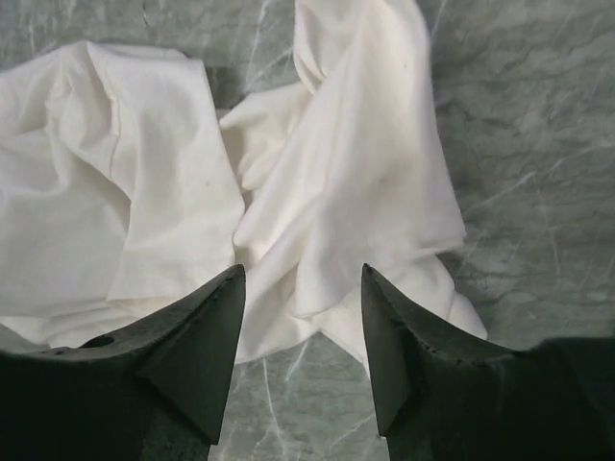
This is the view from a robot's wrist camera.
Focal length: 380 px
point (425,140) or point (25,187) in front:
point (425,140)
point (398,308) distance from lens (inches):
4
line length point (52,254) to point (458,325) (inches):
12
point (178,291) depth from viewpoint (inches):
10
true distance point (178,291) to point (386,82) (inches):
8
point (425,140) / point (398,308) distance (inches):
5
